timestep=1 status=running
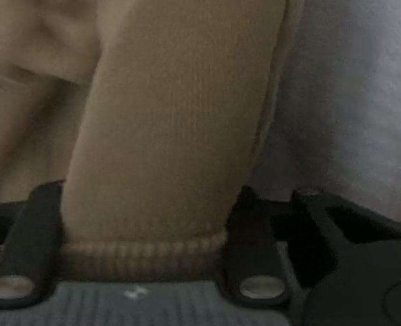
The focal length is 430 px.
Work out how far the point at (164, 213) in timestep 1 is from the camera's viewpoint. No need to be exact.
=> about 0.08 meters
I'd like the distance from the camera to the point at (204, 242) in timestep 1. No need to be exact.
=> about 0.08 meters
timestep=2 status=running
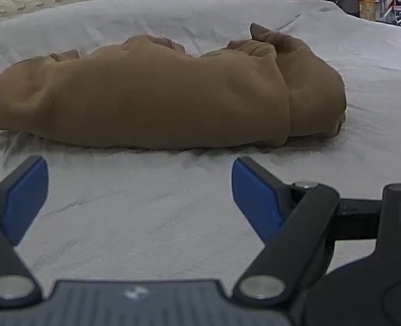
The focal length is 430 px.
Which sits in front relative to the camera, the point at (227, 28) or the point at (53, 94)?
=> the point at (53, 94)
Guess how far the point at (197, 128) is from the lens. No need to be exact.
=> about 0.56 meters
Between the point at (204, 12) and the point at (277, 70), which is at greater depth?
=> the point at (204, 12)
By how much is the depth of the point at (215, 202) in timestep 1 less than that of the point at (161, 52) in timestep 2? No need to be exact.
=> 0.48 meters
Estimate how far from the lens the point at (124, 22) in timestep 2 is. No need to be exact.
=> about 0.97 meters
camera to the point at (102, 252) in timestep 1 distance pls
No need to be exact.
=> about 0.08 meters
